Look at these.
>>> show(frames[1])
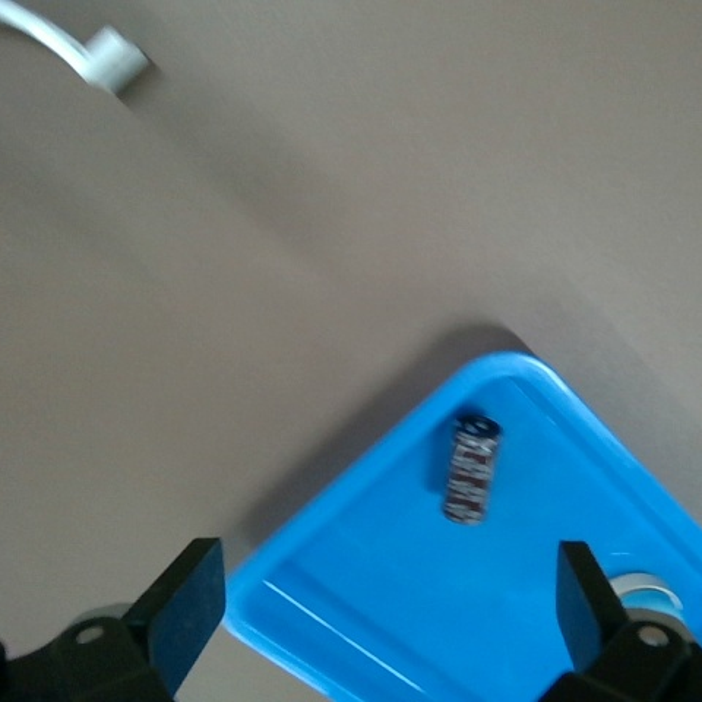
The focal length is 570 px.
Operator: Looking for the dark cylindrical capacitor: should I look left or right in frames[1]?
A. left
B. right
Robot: B
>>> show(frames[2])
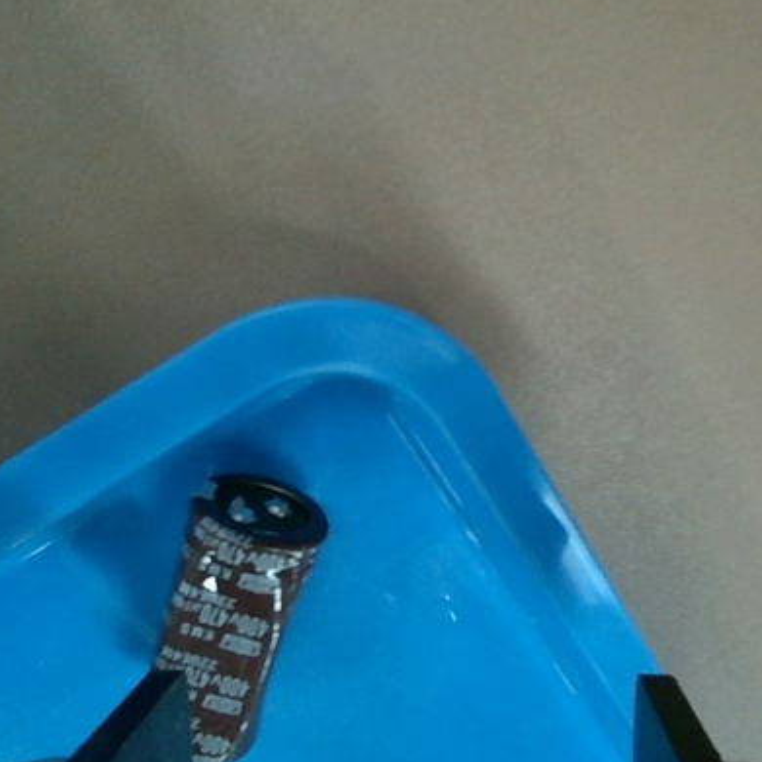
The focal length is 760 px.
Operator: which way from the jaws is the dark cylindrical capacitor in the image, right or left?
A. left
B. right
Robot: A
